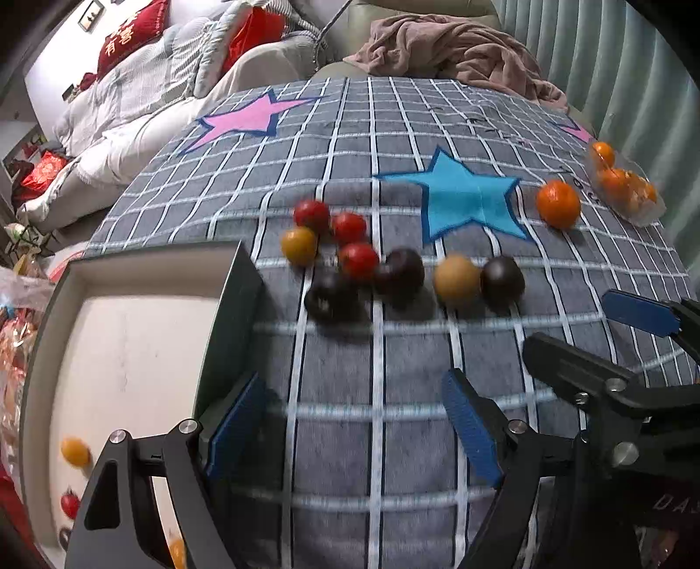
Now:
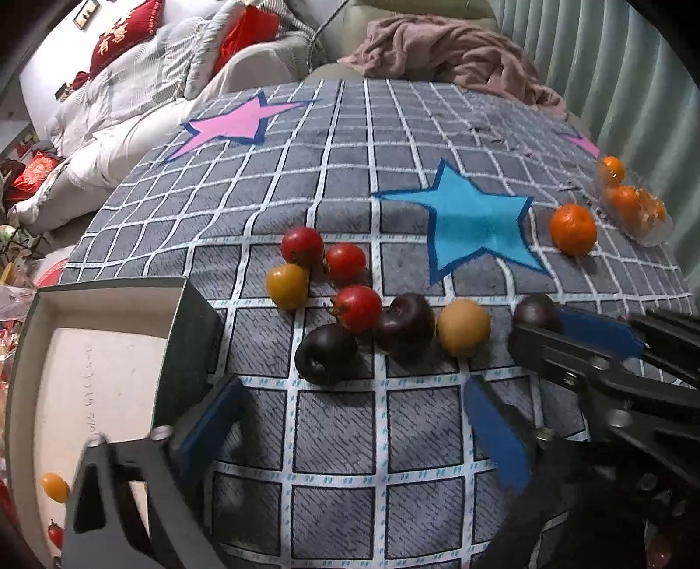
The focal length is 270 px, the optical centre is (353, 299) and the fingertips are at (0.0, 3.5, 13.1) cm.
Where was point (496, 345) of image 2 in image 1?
[482, 299]
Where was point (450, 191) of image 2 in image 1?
[443, 173]
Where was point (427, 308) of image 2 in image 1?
[418, 260]
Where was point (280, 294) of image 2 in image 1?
[292, 252]
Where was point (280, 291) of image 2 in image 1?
[292, 249]
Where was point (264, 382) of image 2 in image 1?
[277, 326]
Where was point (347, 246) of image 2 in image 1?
[350, 215]
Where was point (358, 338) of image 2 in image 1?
[359, 289]
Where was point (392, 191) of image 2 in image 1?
[391, 173]
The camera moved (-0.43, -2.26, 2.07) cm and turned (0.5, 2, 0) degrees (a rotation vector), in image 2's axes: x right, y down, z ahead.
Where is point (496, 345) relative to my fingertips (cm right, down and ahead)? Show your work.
Match in image 1: (482, 299)
Lens distortion: too large to triangulate
Depth ≈ 12.2 cm
Right of the camera ≈ 7.3 cm
Down from the camera ≈ 2.3 cm
From the fingertips = (right, down, depth) - fingertips = (7.3, 2.3, 12.2) - (0.0, 3.5, 13.1) = (7.3, -1.2, -0.9) cm
Between the fingers? no
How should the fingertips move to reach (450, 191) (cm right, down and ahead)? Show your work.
Match in image 1: (443, 173)
Lens distortion: too large to triangulate
Depth ≈ 18.3 cm
Right of the camera ≈ 7.3 cm
Down from the camera ≈ -8.1 cm
From the fingertips = (right, down, depth) - fingertips = (7.3, -8.1, 18.3) - (0.0, 3.5, 13.1) = (7.3, -11.6, 5.2) cm
Between the fingers? no
